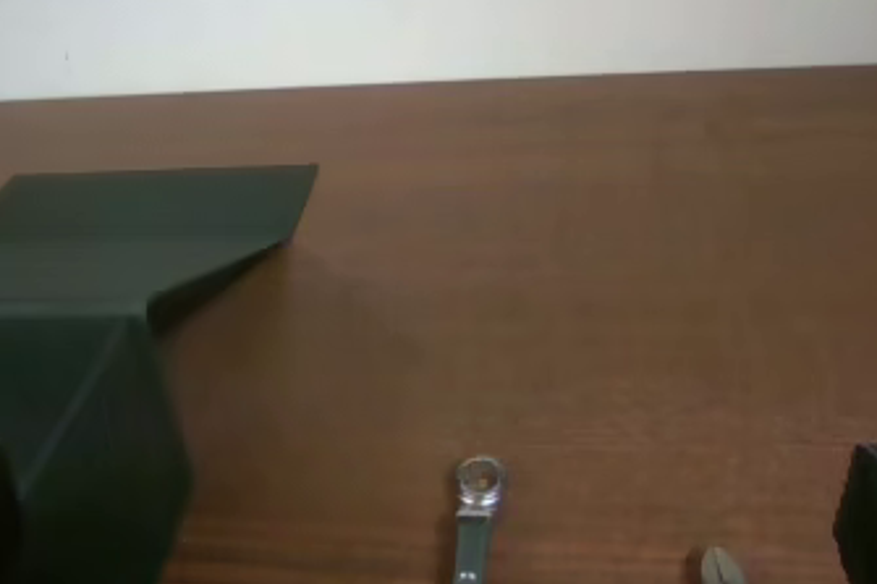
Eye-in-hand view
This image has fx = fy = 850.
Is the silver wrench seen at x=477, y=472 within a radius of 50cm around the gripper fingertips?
yes
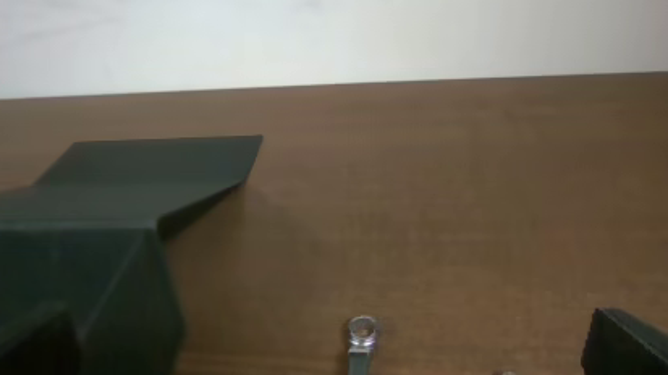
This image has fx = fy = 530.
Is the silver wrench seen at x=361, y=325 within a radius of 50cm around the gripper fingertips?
yes
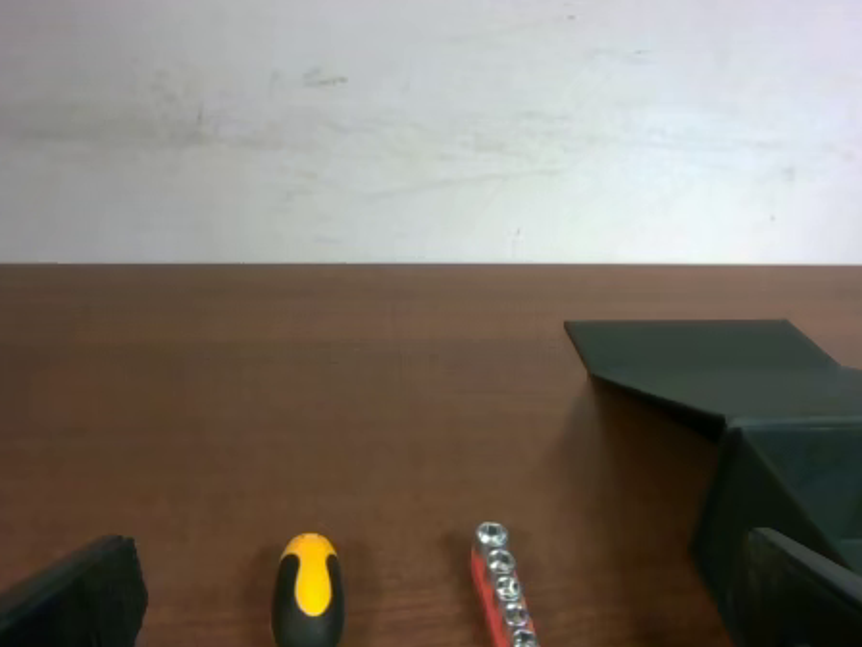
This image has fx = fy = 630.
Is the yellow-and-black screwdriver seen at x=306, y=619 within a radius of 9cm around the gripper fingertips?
no
